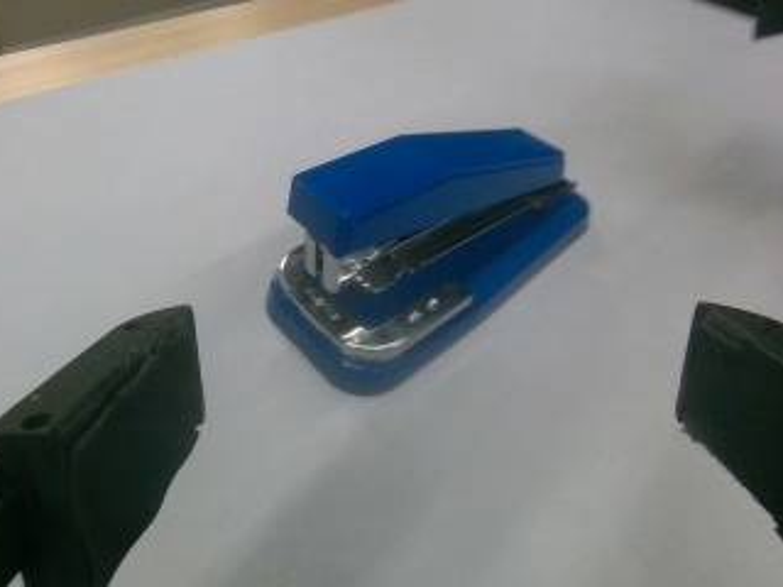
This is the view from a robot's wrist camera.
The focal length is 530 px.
Does the blue top cover near [407, 184] stretch wider than 1.2 cm? Yes or no?
Yes
Along the viewing direction, how far away is the blue top cover near [407, 184]? [cm] No need to be exact.
14
